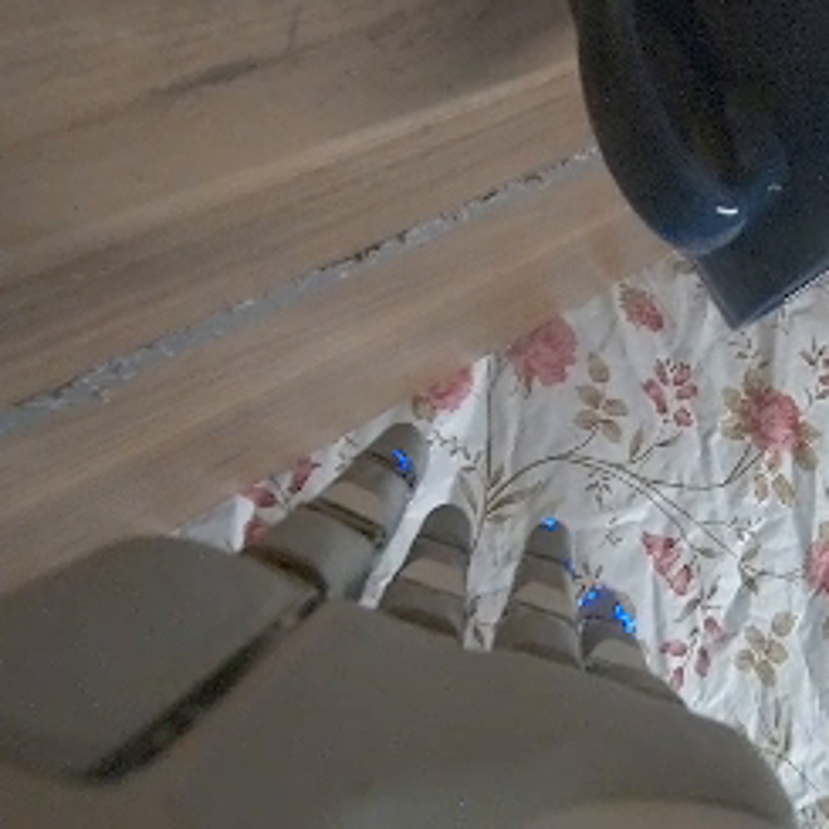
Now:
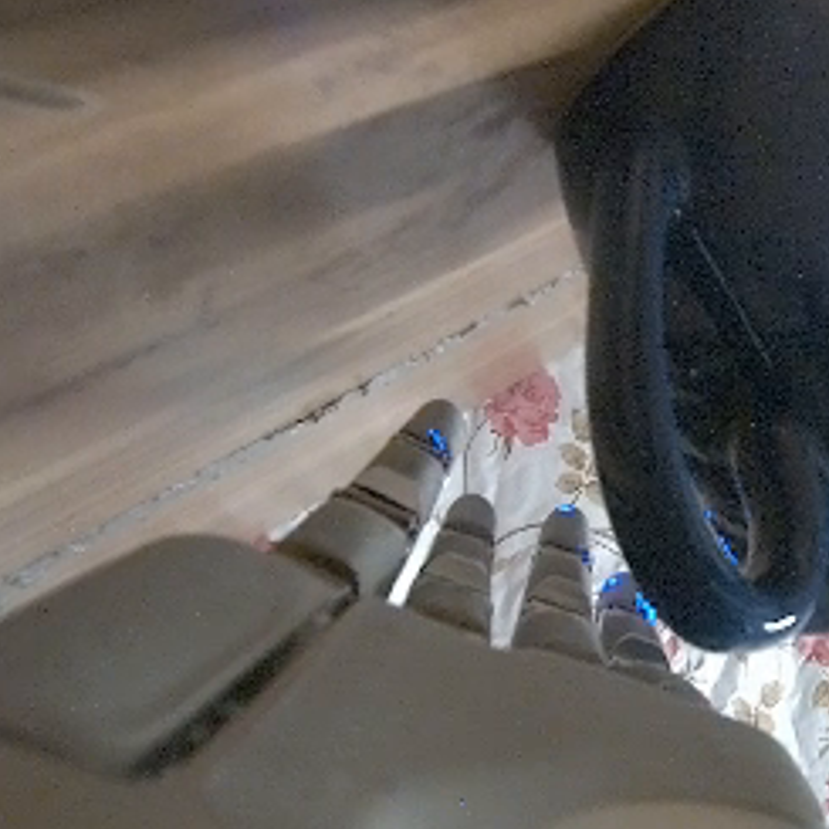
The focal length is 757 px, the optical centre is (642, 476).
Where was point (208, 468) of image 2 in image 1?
[273, 288]
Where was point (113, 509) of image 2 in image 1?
[199, 303]
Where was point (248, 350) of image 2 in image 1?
[318, 114]
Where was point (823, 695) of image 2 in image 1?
out of view
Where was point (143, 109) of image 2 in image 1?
out of view
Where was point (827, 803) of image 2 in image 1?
out of view
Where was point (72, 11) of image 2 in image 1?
out of view
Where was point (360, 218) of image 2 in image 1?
out of view
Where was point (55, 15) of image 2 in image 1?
out of view
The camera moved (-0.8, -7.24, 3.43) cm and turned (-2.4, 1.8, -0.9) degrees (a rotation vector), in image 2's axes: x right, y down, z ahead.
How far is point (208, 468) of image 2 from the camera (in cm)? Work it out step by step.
Match in image 1: (273, 288)
Lens distortion: small, but non-square pixels can throw off triangulation
Estimated depth ≈ 22.6 cm
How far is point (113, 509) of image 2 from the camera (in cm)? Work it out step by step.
Match in image 1: (199, 303)
Lens distortion: small, but non-square pixels can throw off triangulation
Estimated depth ≈ 20.3 cm
